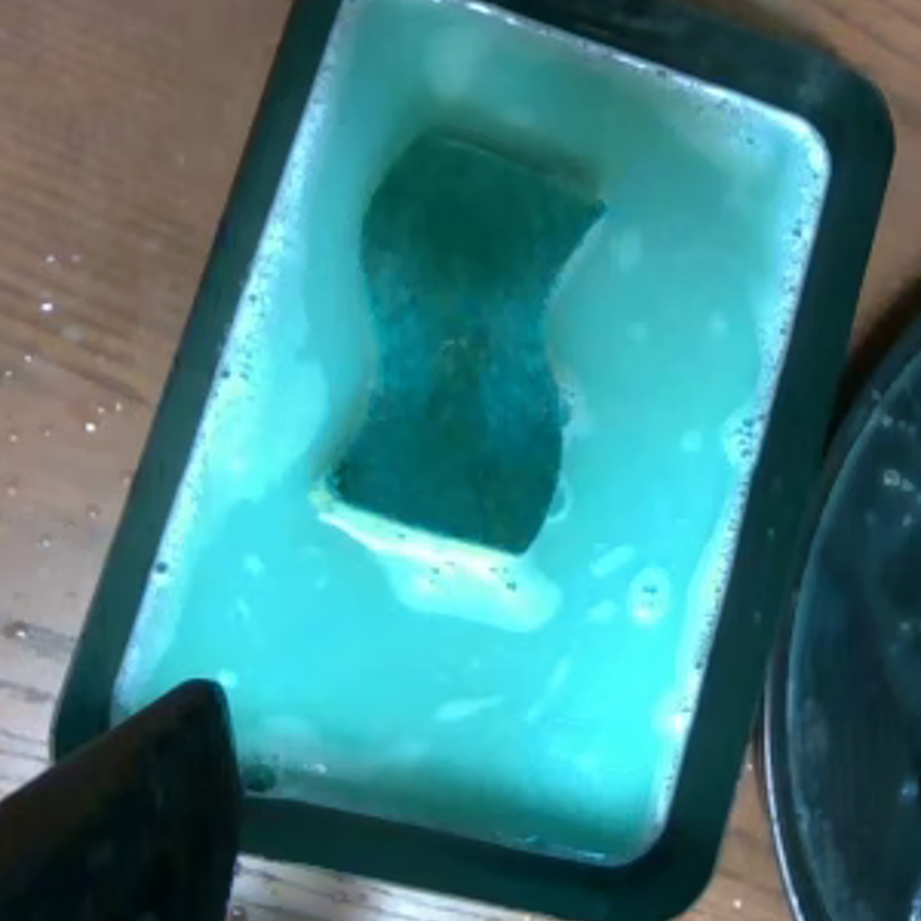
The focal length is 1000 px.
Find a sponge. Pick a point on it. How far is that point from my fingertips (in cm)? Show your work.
Where the fingertips would meet: at (573, 738), depth ~ 9.5 cm
Sponge: at (477, 219), depth ~ 29.7 cm
Ahead = object depth - fingertip depth = 29.7 - 9.5 = 20.2 cm
Right of the fingertips ~ -3.1 cm
Down from the fingertips ~ -8.3 cm
Distance = sqrt(ahead**2 + right**2 + down**2) = sqrt(20.2**2 + (-3.1)**2 + (-8.3)**2) = 22.1 cm
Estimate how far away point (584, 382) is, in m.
0.325
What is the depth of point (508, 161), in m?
0.323
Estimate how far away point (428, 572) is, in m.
0.311
